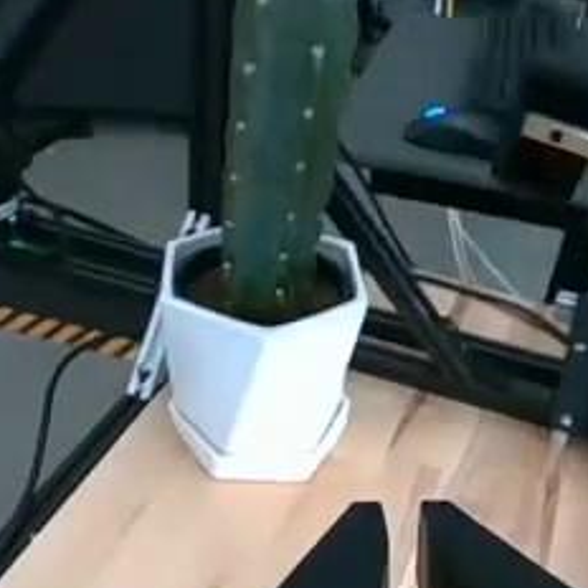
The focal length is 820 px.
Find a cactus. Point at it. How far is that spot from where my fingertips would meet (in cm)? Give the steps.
Where the fingertips would meet: at (413, 535), depth ≈ 10.9 cm
Cactus: at (262, 295), depth ≈ 52.0 cm
Ahead = object depth - fingertip depth = 52.0 - 10.9 = 41.1 cm
Right of the fingertips ≈ -5.5 cm
Down from the fingertips ≈ -8.2 cm
Distance = √(ahead² + right² + down²) = √(41.1² + (-5.5)² + (-8.2)²) = 42.3 cm
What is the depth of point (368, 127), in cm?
95.8
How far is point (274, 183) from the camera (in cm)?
47.1
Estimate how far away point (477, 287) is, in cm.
81.4
